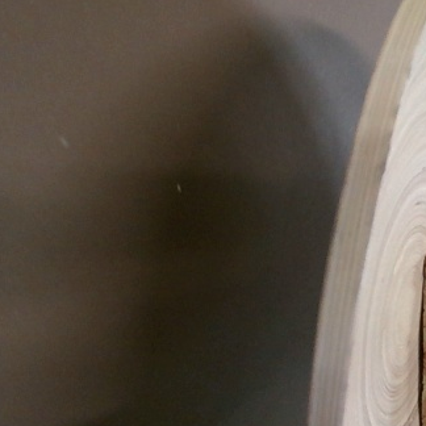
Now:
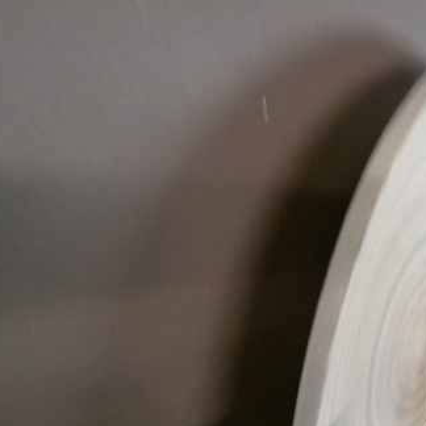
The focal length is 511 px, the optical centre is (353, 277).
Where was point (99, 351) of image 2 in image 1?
[47, 403]
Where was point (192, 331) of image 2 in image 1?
[127, 374]
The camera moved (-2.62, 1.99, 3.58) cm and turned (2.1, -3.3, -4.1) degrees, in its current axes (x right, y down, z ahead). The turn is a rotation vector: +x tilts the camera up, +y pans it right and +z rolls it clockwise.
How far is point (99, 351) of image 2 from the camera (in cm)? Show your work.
Match in image 1: (47, 403)
Lens distortion: small
Without the rotation = (47, 403) rotated by (-2.1, 3.3, 4.1) degrees = (75, 398)
Disparity in y = 398 - 351 = 47 px
Pixels from centre = 398 - 277 = 121 px
Depth = (focal length * move down - pixels from centre * move ahead) / disparity = (511 * 1.99 - 121 * 3.58) / 47 = (1016.89 - 433.18) / 47 = 583.71 / 47 = 12.4 cm
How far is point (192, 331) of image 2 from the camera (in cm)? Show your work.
Match in image 1: (127, 374)
Lens distortion: small
Without the rotation = (127, 374) rotated by (-2.1, 3.3, 4.1) degrees = (153, 376)
Disparity in y = 376 - 331 = 45 px
Pixels from centre = 376 - 277 = 99 px
Depth = (focal length * move down - pixels from centre * move ahead) / disparity = (511 * 1.99 - 99 * 3.58) / 45 = (1016.89 - 354.42) / 45 = 662.47 / 45 = 14.7 cm
